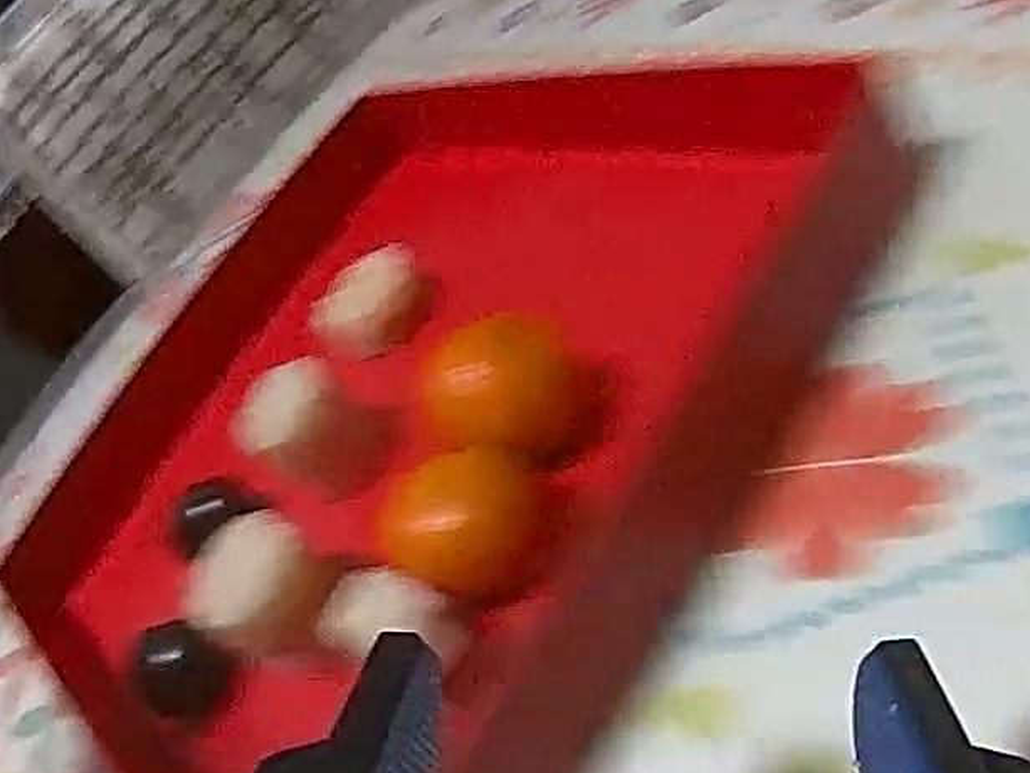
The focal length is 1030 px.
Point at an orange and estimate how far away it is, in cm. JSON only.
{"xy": [456, 525], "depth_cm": 21.3}
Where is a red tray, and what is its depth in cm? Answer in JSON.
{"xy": [699, 222], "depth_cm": 27.8}
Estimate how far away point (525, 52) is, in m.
0.413
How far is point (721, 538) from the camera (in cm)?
20.9
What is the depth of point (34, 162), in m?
0.598
